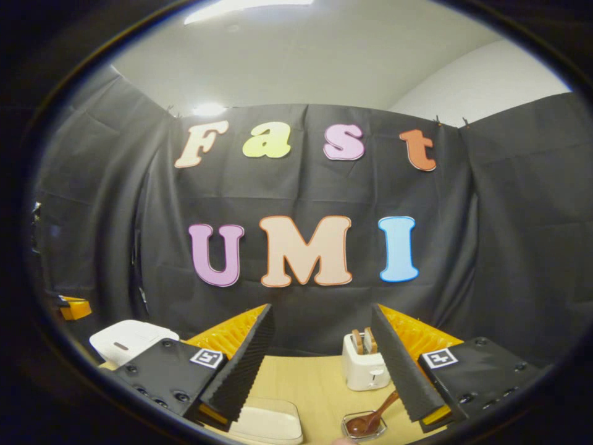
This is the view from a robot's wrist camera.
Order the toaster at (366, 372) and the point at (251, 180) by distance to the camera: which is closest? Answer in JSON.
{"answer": "toaster at (366, 372)"}

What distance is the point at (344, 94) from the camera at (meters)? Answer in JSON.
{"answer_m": 2.195}

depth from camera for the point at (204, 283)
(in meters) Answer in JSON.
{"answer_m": 0.790}

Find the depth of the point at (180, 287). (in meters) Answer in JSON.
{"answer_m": 0.784}

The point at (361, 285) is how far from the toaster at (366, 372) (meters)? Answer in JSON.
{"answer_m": 0.443}

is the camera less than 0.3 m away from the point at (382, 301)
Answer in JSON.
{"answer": false}

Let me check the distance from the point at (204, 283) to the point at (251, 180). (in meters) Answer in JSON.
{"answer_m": 0.559}

